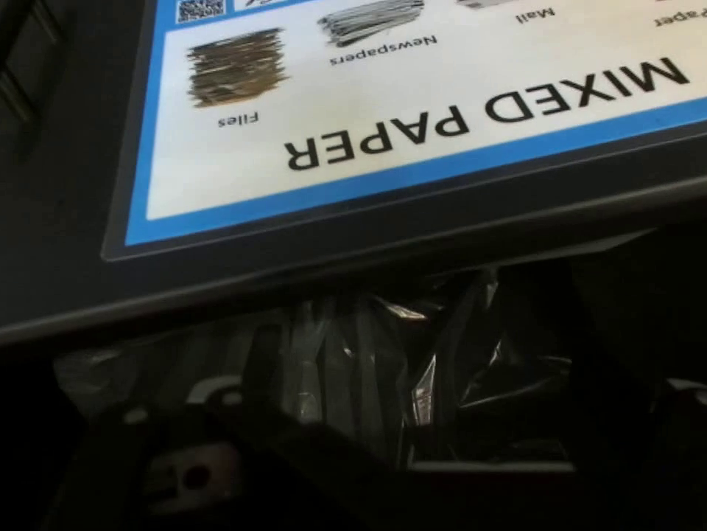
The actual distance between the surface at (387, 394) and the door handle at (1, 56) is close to 42.2 centimeters.
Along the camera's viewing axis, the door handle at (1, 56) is 22.8 centimeters out.
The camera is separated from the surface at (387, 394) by 53.8 centimeters.
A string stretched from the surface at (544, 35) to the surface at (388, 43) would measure 6.6 centimeters.
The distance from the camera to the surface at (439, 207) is 17.9 centimeters.
